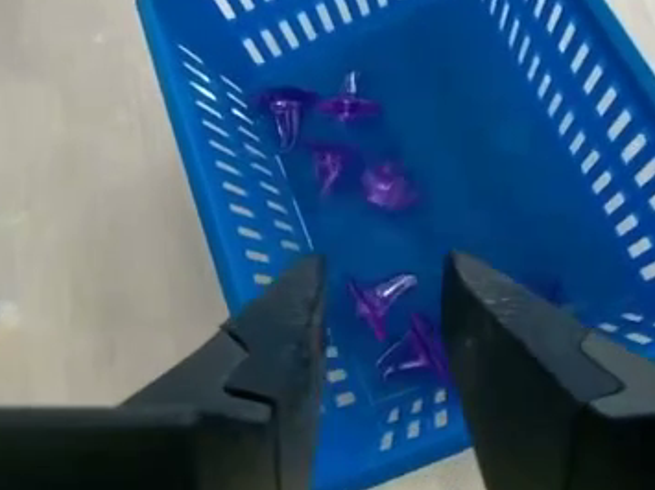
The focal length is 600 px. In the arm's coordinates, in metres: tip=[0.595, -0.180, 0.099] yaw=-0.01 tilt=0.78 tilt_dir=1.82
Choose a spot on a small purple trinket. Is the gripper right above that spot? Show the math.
Small purple trinket: pixel (375, 297)
Spot straight below the gripper: (443, 345)
Offset right in the picture ≈ -0.020 m
Offset up in the picture ≈ 0.015 m
Picture right, in the arm's axes = (cos(yaw), sin(yaw)) = (cos(-0.01), sin(-0.01)) = (1.000, -0.010)
Picture up, in the arm's axes = (-sin(yaw), cos(yaw)) = (0.010, 1.000)
Move = offset right × picture right + offset up × picture up = -0.020 × (1.000, -0.010) + 0.015 × (0.010, 1.000) = (-0.020, 0.015) m
Target = tip + move = (0.595, -0.180) + (-0.020, 0.015) = (0.575, -0.165) m
Length of the move = √((-0.020)² + 0.015²) = 0.025 m
Lined up (within 0.02 m)? 0.025 ≥ 0.02, so no
